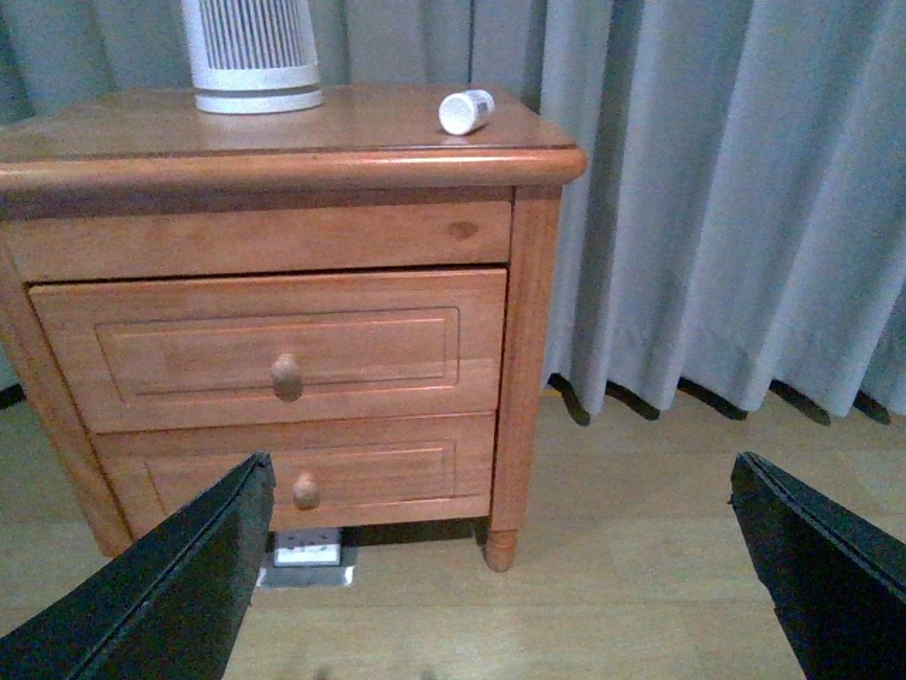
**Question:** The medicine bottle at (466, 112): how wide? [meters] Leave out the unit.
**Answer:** 0.030

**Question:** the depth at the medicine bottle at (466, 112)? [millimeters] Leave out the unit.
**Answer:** 428

